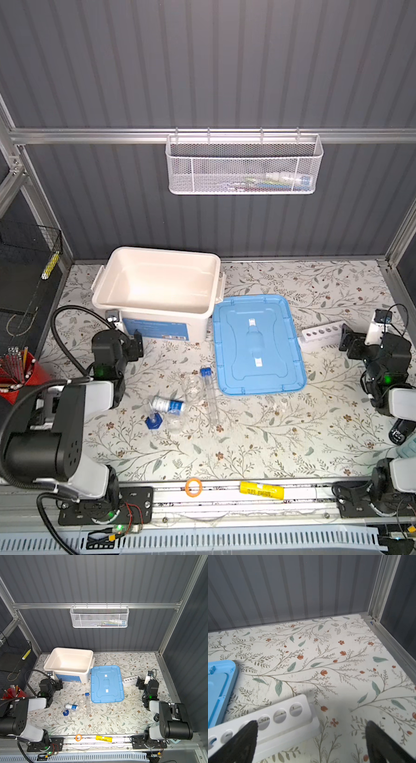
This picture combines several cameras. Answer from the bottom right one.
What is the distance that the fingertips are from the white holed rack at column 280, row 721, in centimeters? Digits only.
8
